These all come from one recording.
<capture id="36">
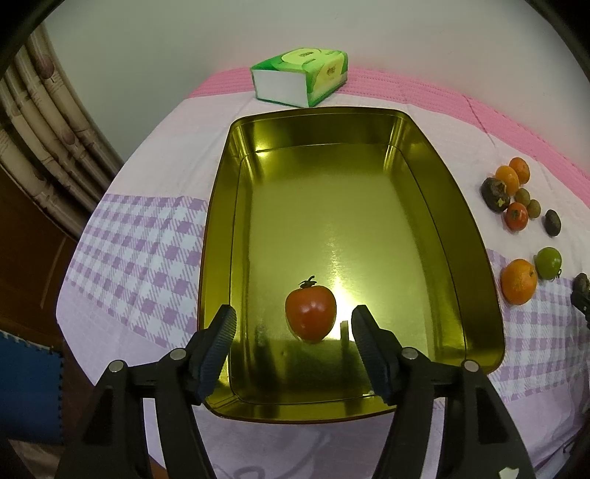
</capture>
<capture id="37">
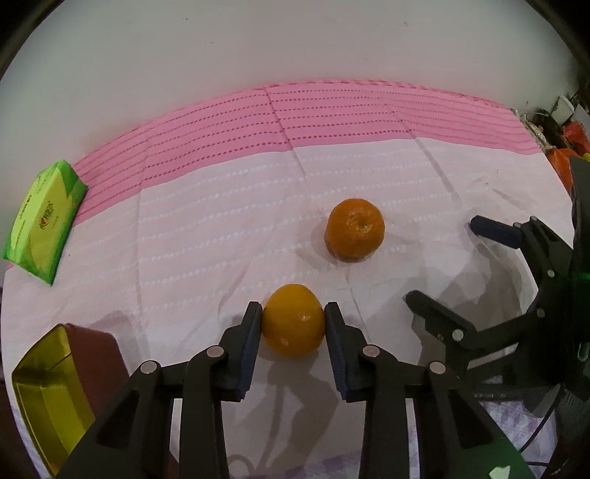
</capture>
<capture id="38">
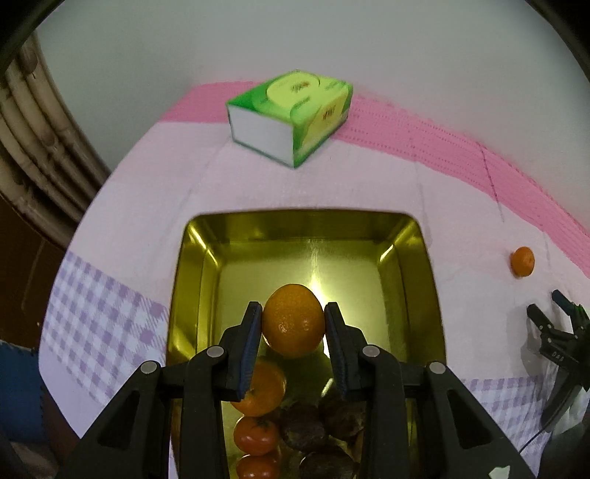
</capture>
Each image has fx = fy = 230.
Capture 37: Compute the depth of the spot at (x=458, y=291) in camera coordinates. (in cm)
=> 14.1 cm
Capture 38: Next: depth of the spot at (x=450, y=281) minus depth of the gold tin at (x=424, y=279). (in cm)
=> 3.9 cm
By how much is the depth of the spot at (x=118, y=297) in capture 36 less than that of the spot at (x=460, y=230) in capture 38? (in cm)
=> 3.8 cm
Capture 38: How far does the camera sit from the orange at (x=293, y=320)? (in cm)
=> 10.9 cm
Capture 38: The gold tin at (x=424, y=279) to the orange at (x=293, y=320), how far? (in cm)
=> 10.2 cm
